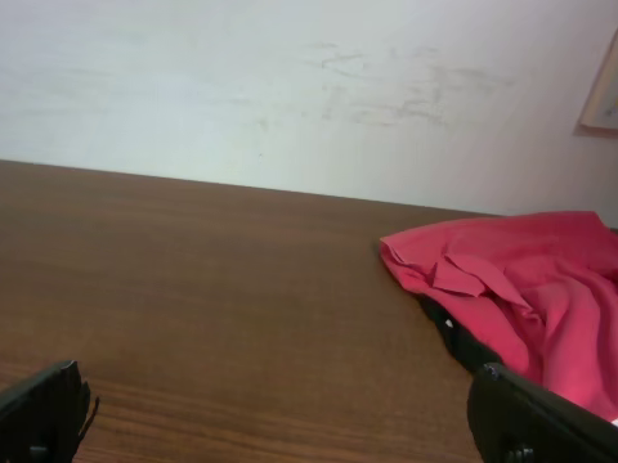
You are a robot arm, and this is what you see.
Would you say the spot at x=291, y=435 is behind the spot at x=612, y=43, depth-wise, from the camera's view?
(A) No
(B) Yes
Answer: A
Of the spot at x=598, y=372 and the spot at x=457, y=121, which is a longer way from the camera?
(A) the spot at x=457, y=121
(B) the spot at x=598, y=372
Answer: A
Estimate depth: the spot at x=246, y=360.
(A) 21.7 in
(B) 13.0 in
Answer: B
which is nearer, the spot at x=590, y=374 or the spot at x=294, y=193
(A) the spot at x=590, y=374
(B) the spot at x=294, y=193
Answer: A
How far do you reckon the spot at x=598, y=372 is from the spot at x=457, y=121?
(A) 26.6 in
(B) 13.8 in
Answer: B
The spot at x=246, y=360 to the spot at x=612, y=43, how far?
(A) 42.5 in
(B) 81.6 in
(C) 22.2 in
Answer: C
